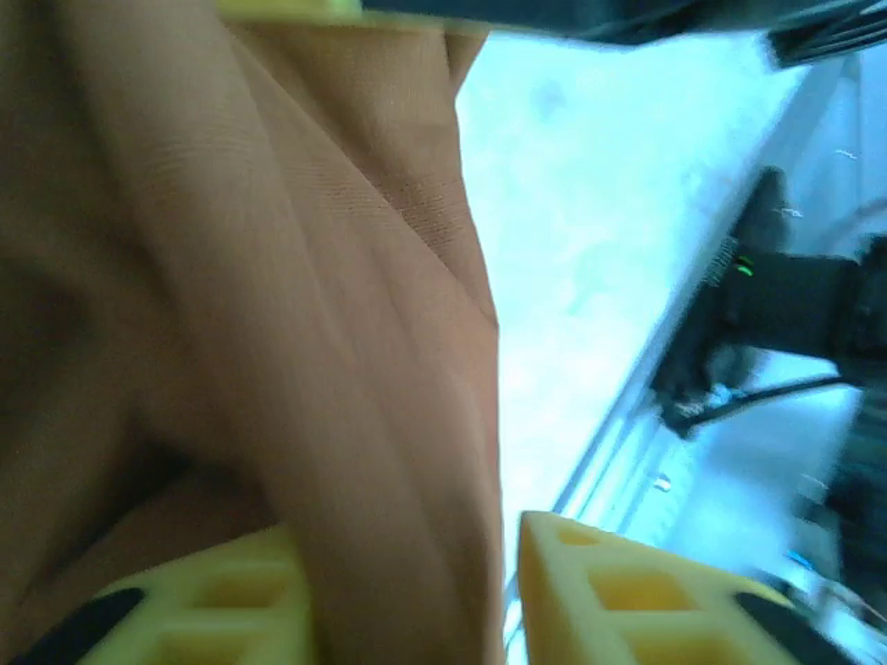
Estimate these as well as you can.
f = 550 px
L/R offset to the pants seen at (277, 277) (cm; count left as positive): 2.1
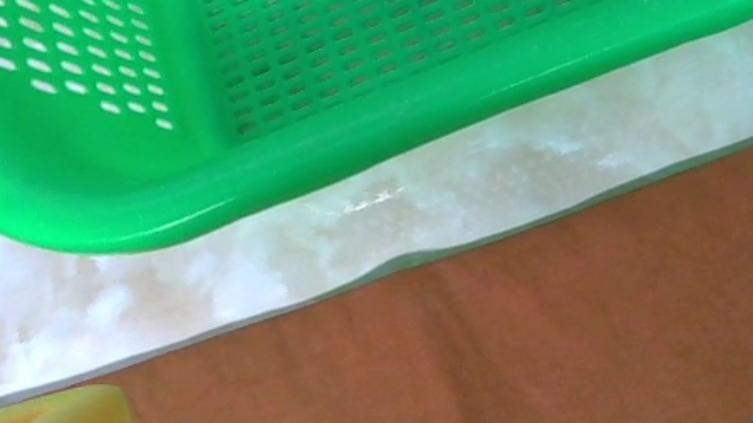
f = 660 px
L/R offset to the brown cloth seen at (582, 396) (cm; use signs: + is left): -4.3
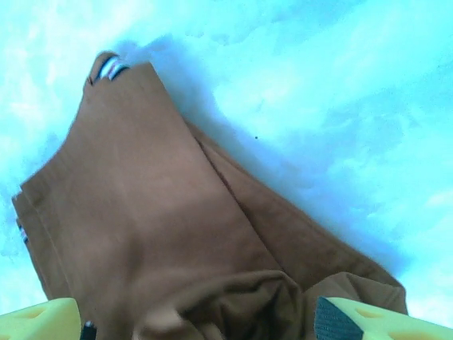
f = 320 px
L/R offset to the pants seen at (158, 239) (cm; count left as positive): 3.1
